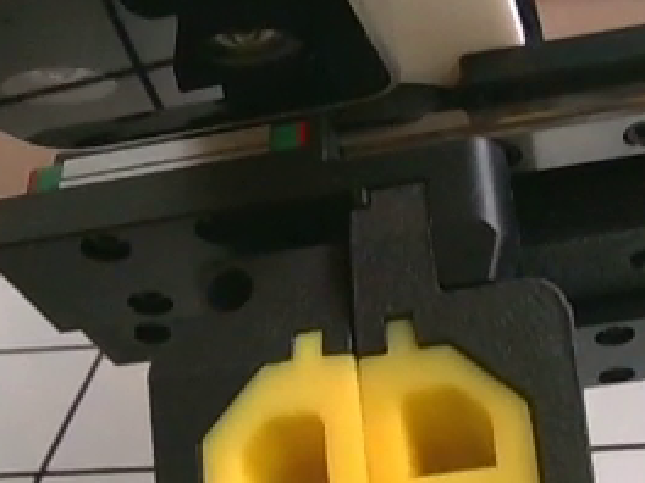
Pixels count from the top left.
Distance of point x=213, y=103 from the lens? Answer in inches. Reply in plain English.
The estimated depth of point x=213, y=103 from the camera is 4.7 in.

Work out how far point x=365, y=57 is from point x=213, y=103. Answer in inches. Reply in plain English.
The 3D distance between point x=365, y=57 and point x=213, y=103 comes to 0.8 in.

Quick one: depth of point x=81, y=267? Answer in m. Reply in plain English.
The z-distance from the camera to point x=81, y=267 is 0.136 m.

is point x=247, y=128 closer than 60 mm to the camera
Nope.

